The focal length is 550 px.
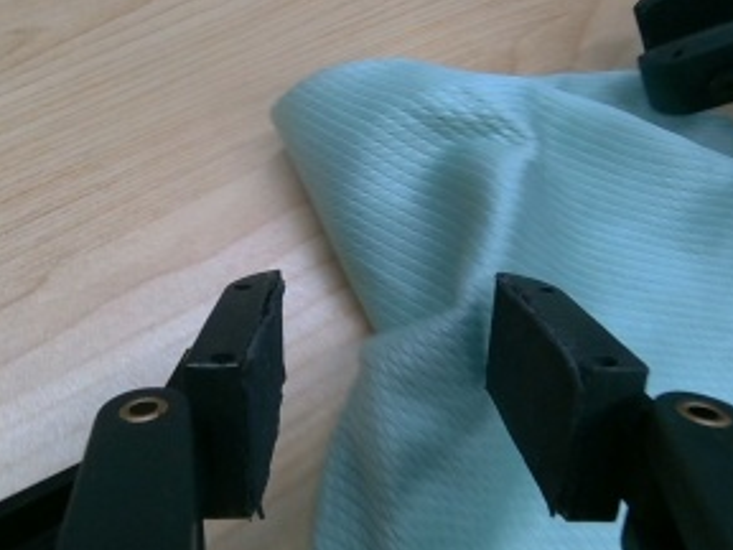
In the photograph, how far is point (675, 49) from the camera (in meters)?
0.182

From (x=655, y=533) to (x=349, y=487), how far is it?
66 mm

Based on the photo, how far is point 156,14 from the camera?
201 millimetres

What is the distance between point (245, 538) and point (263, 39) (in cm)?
16.7

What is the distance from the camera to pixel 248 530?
0.406 ft

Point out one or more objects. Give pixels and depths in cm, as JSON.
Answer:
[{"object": "cloth", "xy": [558, 210], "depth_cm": 15.6}]

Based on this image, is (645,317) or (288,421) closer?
(288,421)

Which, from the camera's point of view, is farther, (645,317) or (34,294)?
(645,317)

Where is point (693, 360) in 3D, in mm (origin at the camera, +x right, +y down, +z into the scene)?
(92, 24, 161)

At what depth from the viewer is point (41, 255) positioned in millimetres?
148

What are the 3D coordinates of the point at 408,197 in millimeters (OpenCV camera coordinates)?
(10, -19, 140)

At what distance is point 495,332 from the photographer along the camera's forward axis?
0.103 m

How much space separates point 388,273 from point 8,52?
0.154 meters

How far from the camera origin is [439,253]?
0.132 metres

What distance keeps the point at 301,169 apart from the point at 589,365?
11.0 cm

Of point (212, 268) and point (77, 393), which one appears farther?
point (212, 268)

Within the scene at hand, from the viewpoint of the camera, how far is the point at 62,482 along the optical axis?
0.064 m

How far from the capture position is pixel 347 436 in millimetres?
133
